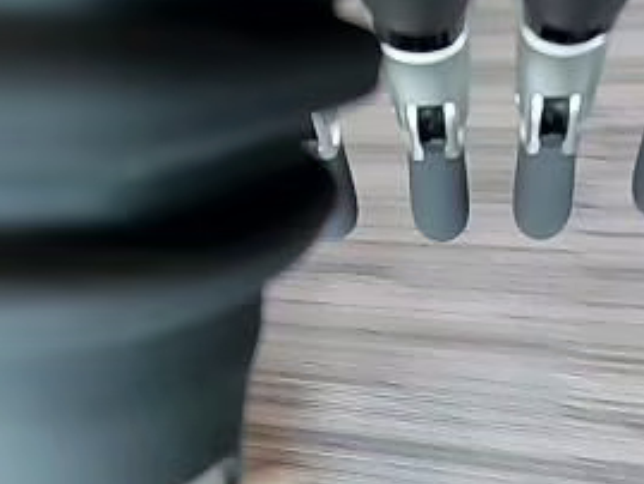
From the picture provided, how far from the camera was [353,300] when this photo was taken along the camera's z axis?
66.9cm

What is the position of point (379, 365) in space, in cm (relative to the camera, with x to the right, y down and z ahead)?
(4.9, 10.6, 63.9)

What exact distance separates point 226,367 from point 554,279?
576 millimetres

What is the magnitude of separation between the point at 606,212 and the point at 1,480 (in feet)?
2.01

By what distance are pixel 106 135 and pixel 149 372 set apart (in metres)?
0.02

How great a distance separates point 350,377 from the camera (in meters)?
0.65

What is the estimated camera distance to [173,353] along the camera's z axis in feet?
0.20

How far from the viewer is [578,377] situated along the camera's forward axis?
0.57 m

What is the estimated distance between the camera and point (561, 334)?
1.942ft

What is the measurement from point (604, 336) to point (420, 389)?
0.512ft

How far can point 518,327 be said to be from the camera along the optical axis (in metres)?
0.61

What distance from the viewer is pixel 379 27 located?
0.12 m

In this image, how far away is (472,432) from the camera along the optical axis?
1.937ft

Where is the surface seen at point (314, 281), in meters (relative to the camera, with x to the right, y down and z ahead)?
(-0.006, 0.036, 0.690)

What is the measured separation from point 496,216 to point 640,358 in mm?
170

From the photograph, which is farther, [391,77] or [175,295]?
[391,77]

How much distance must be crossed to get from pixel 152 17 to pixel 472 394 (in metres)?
0.58

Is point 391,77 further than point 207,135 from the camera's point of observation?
Yes

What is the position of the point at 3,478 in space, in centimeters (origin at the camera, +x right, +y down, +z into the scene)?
(-2.6, 2.0, 6.3)

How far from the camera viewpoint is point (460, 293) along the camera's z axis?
0.64m
